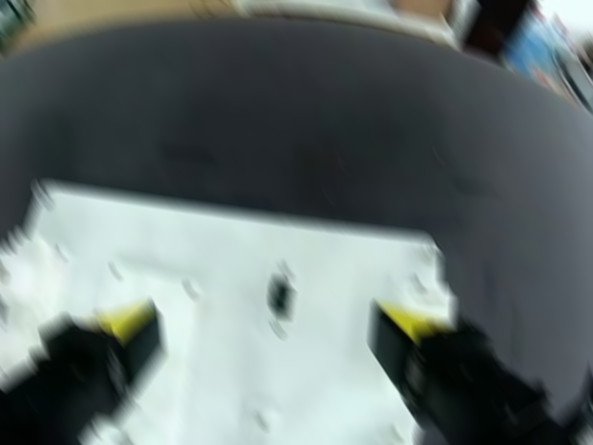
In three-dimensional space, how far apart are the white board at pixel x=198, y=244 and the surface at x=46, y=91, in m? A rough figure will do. 0.27 meters
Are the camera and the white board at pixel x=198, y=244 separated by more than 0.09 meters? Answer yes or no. yes
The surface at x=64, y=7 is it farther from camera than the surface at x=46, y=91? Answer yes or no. yes
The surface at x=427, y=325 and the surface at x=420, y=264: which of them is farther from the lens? the surface at x=420, y=264
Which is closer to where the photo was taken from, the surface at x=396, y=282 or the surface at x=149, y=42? the surface at x=396, y=282
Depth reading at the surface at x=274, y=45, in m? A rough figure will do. 0.23 meters
